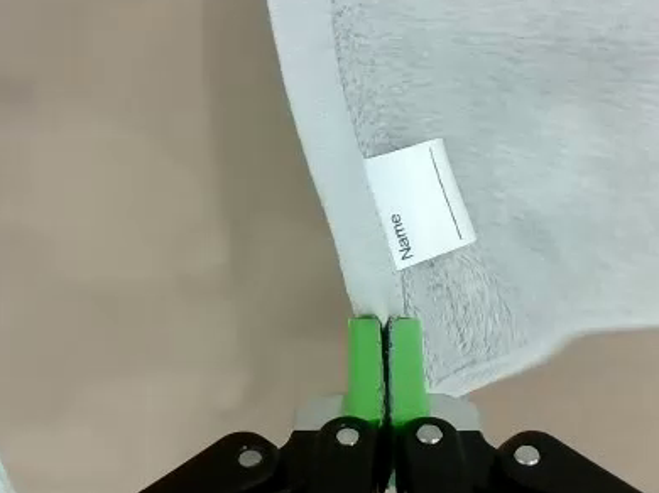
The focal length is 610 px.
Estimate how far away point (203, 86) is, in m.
0.18
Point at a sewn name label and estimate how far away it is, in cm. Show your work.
Location: (421, 227)
Endpoints: (403, 148), (436, 256)
Size in pixels = √((436 - 403)² + (256 - 148)²) = 113 px
True size ≈ 3.5 cm
Depth = focal length × true size / size in pixels = 610 × 3.5 / 113 = 18.9 cm
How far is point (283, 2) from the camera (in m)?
0.17
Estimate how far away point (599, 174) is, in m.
0.19
